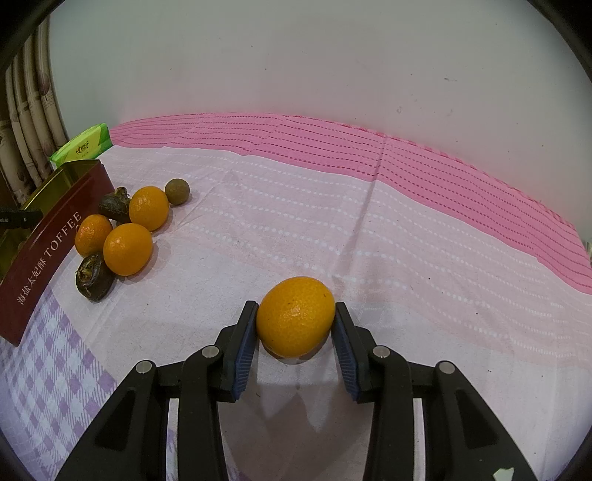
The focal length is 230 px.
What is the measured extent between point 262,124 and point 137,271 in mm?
272

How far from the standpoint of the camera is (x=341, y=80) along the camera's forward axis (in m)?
0.258

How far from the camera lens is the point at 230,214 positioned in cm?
18.0

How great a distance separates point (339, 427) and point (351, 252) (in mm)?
111

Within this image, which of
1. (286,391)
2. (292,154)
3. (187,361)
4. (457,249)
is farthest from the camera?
(292,154)

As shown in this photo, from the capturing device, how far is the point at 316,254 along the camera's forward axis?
0.154 m

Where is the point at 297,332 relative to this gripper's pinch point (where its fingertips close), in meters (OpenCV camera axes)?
(0.000, -0.001, -0.035)

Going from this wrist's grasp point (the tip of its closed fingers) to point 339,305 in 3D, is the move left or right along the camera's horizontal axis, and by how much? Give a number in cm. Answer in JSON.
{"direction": "right", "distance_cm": 2.2}

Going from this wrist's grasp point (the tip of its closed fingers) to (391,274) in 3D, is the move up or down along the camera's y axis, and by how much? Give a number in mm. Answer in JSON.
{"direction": "up", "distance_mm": 21}

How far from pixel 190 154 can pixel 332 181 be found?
18.4cm

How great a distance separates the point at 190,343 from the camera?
0.113 metres

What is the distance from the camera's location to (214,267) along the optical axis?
14.7cm

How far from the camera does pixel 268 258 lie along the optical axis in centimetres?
15.2

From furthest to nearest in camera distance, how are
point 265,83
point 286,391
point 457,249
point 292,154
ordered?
point 265,83, point 292,154, point 457,249, point 286,391

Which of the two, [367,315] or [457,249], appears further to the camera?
[457,249]

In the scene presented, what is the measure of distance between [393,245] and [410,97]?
0.244 meters

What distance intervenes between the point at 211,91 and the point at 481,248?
47.8cm

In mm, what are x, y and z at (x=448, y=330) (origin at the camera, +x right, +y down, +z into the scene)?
(96, 50, 113)

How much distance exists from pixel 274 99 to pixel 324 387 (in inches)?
15.23

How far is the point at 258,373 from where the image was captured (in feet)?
0.343

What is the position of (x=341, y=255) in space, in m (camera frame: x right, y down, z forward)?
(0.031, 0.003, 0.152)

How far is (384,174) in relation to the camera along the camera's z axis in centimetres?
21.8

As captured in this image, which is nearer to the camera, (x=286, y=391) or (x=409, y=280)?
(x=286, y=391)

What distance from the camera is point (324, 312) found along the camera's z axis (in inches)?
4.00

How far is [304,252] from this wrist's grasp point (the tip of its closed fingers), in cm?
4.4

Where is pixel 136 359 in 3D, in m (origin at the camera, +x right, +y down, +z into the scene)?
(-0.096, 0.066, 0.102)

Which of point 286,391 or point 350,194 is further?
point 350,194
